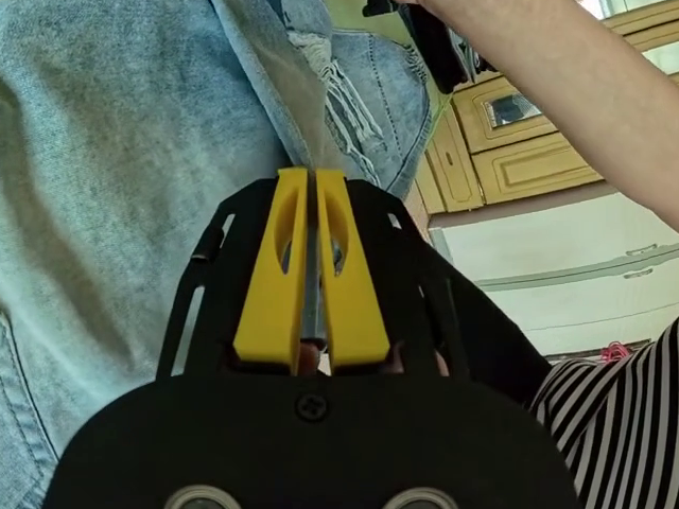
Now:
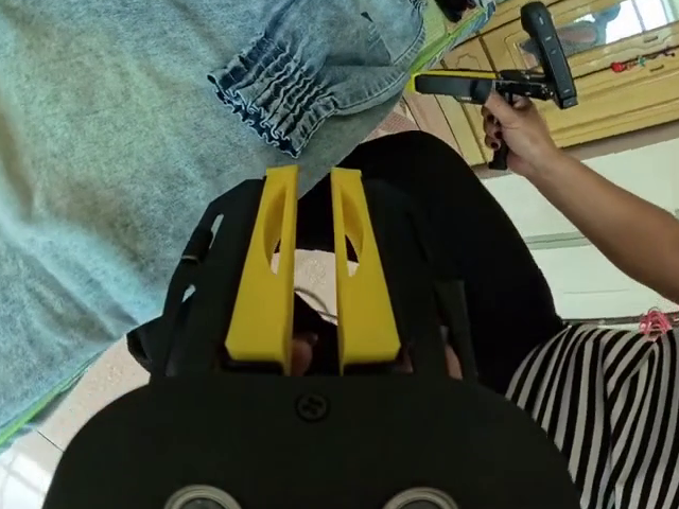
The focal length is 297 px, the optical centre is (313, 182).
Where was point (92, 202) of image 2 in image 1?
hidden
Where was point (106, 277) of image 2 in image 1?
hidden
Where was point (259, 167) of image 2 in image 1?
hidden
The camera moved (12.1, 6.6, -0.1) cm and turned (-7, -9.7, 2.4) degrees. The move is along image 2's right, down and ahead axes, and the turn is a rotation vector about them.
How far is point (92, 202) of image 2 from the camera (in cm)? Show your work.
Same point in image 1: hidden, so can't triangulate
Depth ≈ 17.4 cm
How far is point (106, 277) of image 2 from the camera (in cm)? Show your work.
Same point in image 1: hidden, so can't triangulate
Depth ≈ 17.2 cm
